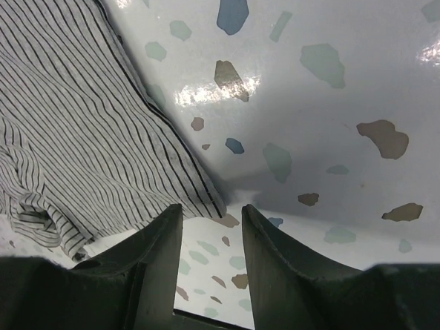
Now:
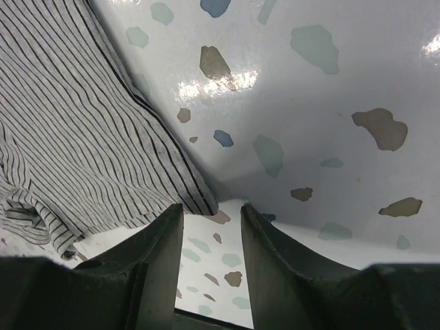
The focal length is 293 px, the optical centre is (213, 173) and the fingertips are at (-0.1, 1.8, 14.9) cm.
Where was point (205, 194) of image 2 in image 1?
[214, 197]
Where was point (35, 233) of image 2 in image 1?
[46, 236]
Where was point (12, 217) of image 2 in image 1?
[24, 220]
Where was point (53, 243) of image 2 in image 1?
[64, 246]
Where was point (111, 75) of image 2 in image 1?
[127, 85]
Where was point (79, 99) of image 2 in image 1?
[95, 108]
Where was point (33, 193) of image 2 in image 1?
[46, 196]
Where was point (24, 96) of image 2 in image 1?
[42, 104]
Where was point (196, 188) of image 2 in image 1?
[205, 192]
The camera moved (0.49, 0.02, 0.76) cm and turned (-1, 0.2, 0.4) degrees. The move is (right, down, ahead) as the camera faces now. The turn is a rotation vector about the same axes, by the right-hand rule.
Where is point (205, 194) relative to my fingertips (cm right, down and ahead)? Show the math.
Match in image 1: (214, 197)
Lens distortion: small
With the camera's turn undone = (214, 197) rotated by (1, -0.2, -0.4) degrees = (213, 192)
Shift in x = 213 - 205 = 8 px, too small to triangulate
Depth ≈ 15.2 cm
Right of the camera = (x - centre x) * depth / focal length = (205 - 213) * 15.2 / 293 = -0.4 cm
Down from the camera = (y - centre y) * depth / focal length = (194 - 173) * 15.2 / 293 = 1.1 cm
From the fingertips = (right, down, depth) - fingertips = (-0.4, 1.1, 15.2) - (-0.1, 1.8, 14.9) = (-0.3, -0.7, 0.3) cm
Is that point where the fingertips would close? maybe
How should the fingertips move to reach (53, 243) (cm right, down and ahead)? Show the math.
Match in image 1: (64, 246)
Lens distortion: small
With the camera's turn undone = (64, 246) rotated by (1, -0.2, -0.4) degrees = (64, 242)
Shift in x = 64 - 53 = 11 px
Pixels from centre = 64 - 213 = -149 px
Depth = (focal length * move right - pixels from centre * move ahead) / shift = (293 * 0.49 - (-149) * 0.76) / 11 = (143.57 - (-113.24)) / 11 = 256.81 / 11 = 23.3 cm
Right of the camera ≈ -12.9 cm
Down from the camera ≈ 5.7 cm
From the fingertips = (right, down, depth) - fingertips = (-12.9, 5.7, 23.3) - (-0.1, 1.8, 14.9) = (-12.8, 3.9, 8.4) cm
Is that point where the fingertips would close? no
